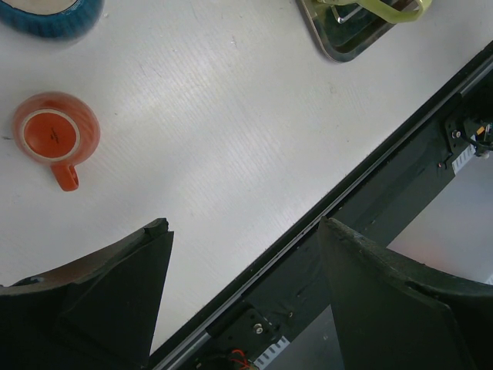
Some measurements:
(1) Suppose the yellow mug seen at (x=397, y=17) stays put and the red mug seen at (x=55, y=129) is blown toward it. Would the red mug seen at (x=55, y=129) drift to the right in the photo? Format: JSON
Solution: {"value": "yes"}
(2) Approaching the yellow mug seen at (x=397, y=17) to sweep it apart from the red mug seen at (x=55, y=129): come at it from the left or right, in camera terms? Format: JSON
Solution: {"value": "left"}
